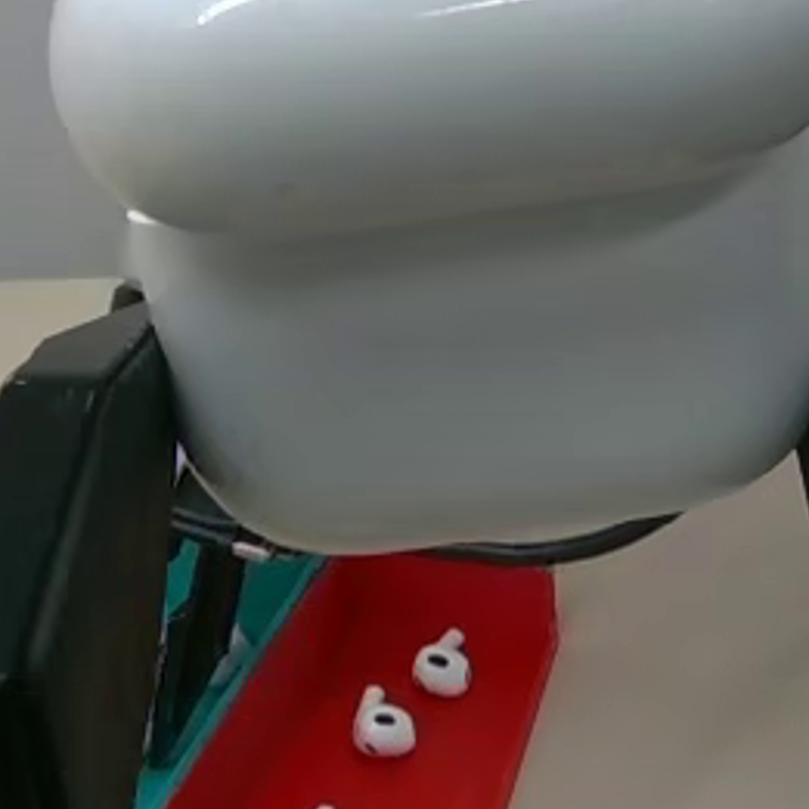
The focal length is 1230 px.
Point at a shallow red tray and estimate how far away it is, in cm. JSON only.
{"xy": [252, 773], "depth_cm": 32.5}
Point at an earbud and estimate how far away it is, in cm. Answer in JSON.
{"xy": [382, 726], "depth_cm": 33.4}
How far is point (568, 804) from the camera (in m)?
0.291
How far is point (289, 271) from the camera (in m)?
0.086
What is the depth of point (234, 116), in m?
0.074
